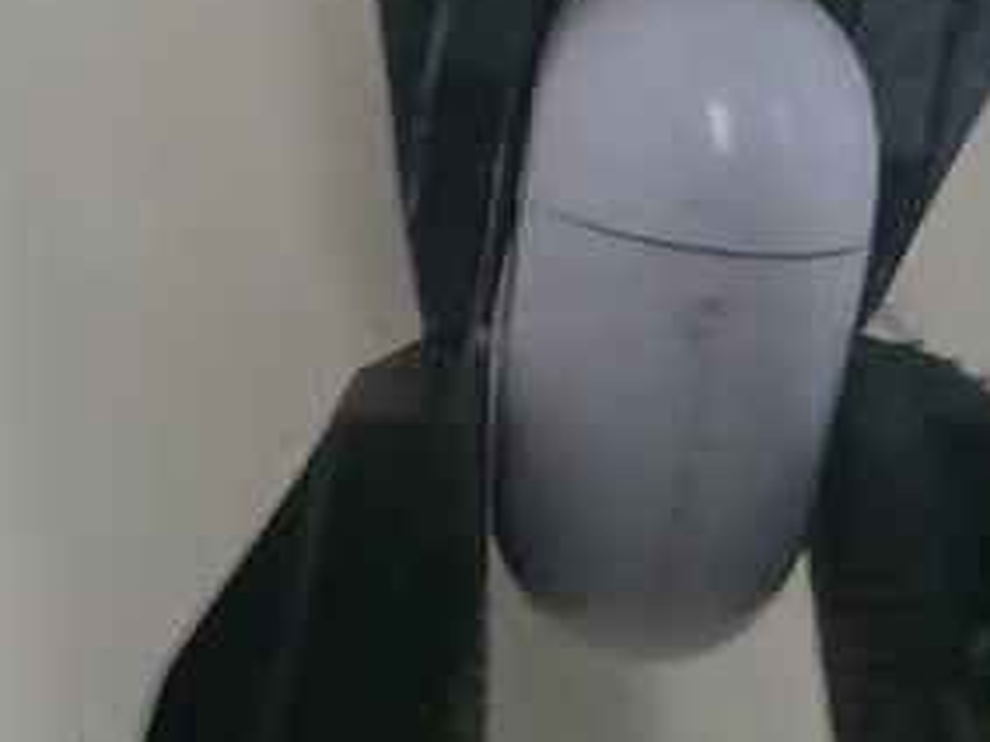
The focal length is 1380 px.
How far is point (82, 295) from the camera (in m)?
0.247
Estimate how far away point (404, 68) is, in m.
0.096
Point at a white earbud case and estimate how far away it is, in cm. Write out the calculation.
Pixel: (687, 313)
Edge pixels: (508, 282), (850, 334)
Size in pixels = √((850 - 508)² + (334 - 282)²) = 346 px
Physical size ≈ 2.0 cm
Distance = focal length × physical size / size in pixels = 1380 × 2.0 / 346 = 8.0 cm
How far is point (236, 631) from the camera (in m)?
0.068
